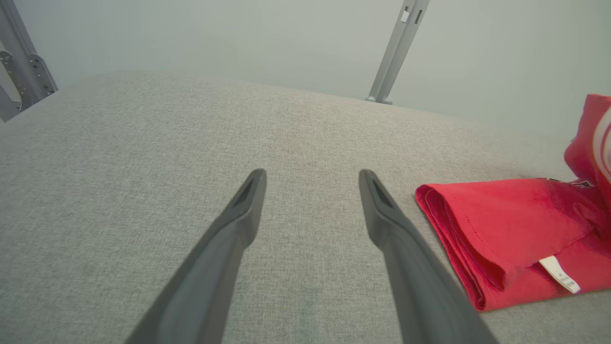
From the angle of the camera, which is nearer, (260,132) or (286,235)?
(286,235)

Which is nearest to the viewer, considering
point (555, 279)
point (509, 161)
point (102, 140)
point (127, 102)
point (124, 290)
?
point (124, 290)

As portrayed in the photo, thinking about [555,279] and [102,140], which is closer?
[555,279]

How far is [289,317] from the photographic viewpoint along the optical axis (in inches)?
5.63

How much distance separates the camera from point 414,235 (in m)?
0.074

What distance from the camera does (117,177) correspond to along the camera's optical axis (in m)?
0.189

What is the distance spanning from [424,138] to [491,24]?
0.550 m

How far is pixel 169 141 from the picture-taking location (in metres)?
0.230

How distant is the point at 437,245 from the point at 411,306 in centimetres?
15.9

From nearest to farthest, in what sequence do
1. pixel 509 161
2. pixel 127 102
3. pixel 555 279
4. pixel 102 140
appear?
1. pixel 555 279
2. pixel 102 140
3. pixel 127 102
4. pixel 509 161

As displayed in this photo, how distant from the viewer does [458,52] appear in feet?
2.149

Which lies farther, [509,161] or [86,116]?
[509,161]

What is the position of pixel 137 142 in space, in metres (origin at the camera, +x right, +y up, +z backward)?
(-0.164, 0.022, -0.222)

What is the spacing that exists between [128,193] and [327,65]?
603 mm

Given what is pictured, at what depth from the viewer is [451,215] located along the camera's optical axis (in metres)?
0.200

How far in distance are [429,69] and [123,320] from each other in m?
0.825

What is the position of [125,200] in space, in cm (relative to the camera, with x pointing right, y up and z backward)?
(-13.9, -2.7, -17.5)

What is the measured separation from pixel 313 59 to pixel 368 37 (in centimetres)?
15.5

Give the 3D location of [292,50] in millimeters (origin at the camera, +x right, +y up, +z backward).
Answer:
(-36, 305, -618)

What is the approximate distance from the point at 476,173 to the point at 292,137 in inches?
9.07

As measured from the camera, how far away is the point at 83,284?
132 mm

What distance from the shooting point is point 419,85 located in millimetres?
729

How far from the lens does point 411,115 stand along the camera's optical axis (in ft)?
1.215
